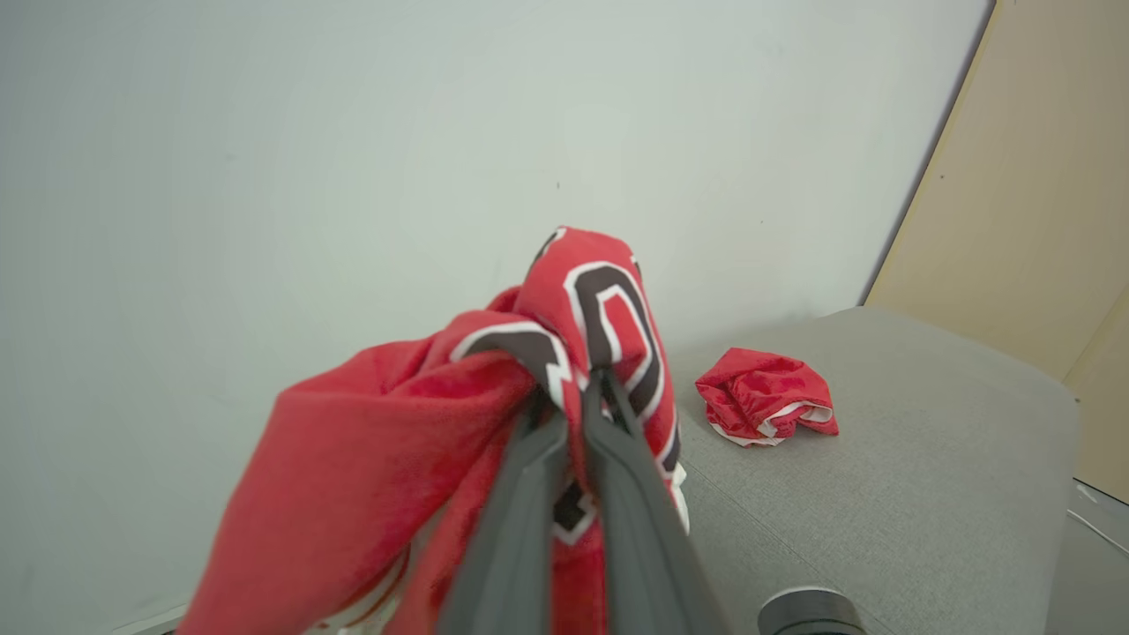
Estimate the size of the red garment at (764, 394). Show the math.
Real size ≈ 14.5 cm
Edge pixels: (706, 404), (825, 384)
Size in pixels = sqrt((825 - 706)^2 + (404 - 384)^2) = 121 px
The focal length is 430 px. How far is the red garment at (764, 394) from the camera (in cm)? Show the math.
Depth = focal length * real size / size in pixels = 430 * 14.5 / 121 = 51.5 cm
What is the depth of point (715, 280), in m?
0.923
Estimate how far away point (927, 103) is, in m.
1.194
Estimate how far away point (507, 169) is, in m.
0.538
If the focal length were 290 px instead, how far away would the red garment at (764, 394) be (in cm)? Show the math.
Depth = focal length * real size / size in pixels = 290 * 14.5 / 121 = 34.8 cm
